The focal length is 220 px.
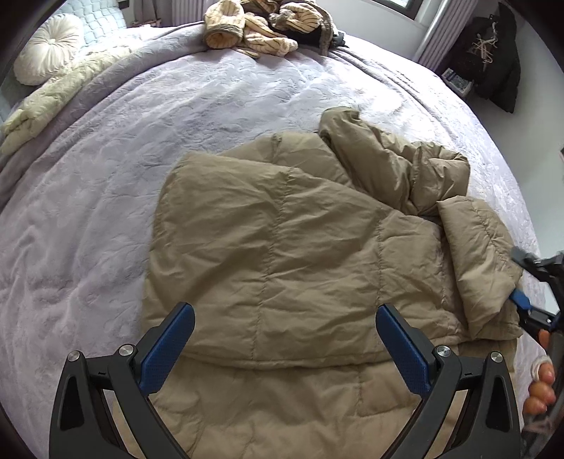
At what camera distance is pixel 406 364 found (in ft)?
0.22

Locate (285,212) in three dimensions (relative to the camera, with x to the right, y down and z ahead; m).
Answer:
(0.001, -0.024, 0.179)

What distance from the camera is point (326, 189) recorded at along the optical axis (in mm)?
193

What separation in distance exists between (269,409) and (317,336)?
2.82 inches

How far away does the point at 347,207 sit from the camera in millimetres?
192

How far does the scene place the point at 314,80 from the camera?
38.4 cm

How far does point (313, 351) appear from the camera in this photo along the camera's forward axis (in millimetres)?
151

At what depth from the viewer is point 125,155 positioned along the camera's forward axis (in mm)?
238

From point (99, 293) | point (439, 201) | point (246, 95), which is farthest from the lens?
point (246, 95)

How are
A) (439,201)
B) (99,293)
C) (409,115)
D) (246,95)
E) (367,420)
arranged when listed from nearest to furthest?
(367,420), (99,293), (439,201), (246,95), (409,115)

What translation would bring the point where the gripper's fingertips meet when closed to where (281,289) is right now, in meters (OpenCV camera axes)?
(-0.002, 0.002, 0.034)

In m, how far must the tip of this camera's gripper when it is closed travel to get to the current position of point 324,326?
0.05

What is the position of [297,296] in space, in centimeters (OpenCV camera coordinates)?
(1.1, 4.2, 16.3)

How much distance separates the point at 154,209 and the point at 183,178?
2.99 inches

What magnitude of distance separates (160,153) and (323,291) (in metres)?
0.27

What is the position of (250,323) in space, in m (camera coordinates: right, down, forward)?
(-0.025, 0.060, 0.151)

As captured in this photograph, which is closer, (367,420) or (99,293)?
(367,420)

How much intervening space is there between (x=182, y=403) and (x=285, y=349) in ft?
0.32

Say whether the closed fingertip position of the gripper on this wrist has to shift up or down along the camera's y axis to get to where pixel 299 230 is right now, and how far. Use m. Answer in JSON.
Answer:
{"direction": "up", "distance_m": 0.043}

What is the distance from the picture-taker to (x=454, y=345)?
0.556 ft

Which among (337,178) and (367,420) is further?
(337,178)

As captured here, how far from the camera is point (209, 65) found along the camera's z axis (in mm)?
379

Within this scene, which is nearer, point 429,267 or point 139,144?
point 429,267

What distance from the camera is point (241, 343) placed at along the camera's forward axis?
0.476 ft

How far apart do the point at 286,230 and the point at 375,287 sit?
90 mm

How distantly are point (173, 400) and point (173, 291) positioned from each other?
9.2cm

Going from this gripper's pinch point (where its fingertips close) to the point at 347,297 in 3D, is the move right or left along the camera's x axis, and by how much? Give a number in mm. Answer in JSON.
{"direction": "right", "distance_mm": 51}
